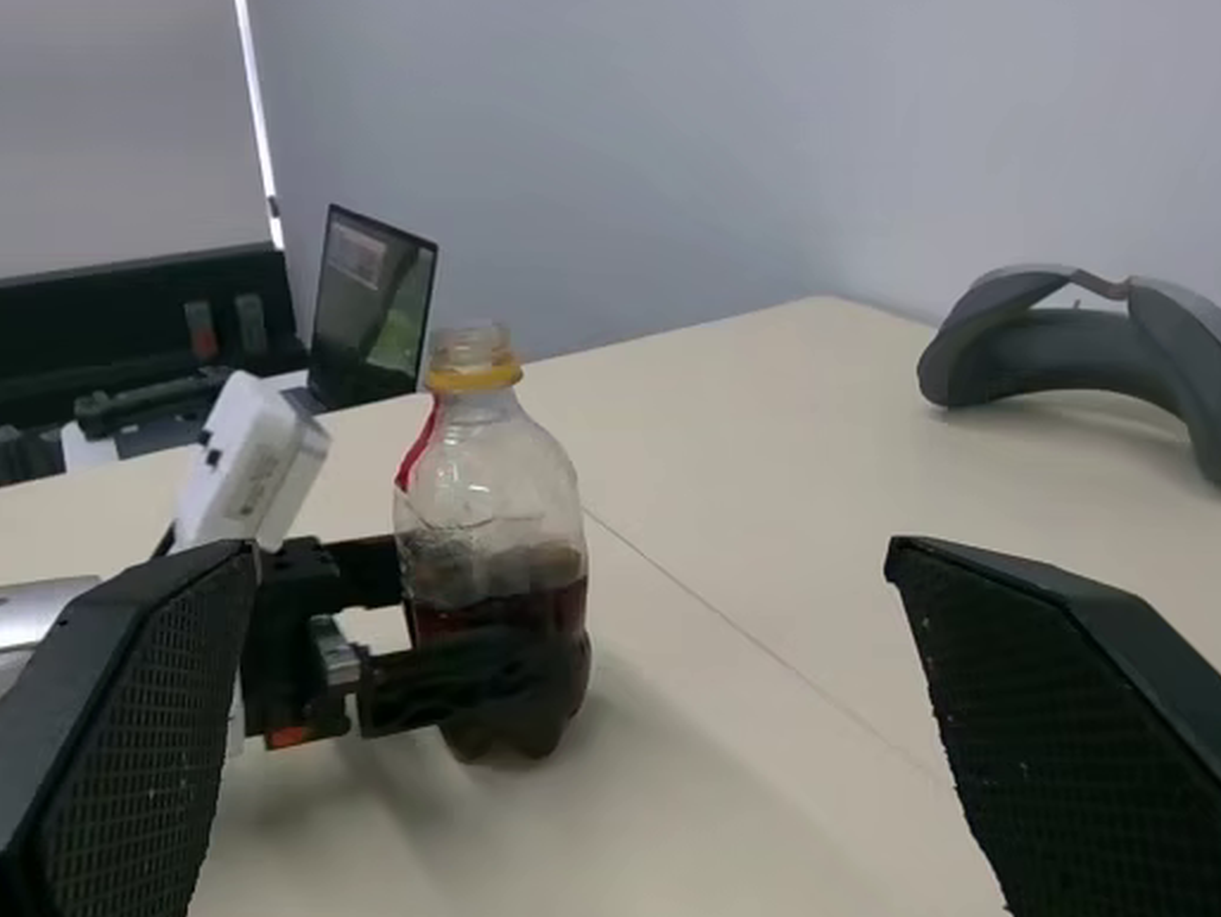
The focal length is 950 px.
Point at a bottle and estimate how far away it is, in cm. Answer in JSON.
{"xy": [488, 504], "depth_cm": 29.8}
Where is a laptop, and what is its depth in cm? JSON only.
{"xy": [378, 267], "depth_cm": 93.1}
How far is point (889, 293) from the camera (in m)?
0.77
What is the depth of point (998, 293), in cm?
54.3
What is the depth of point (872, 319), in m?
0.77
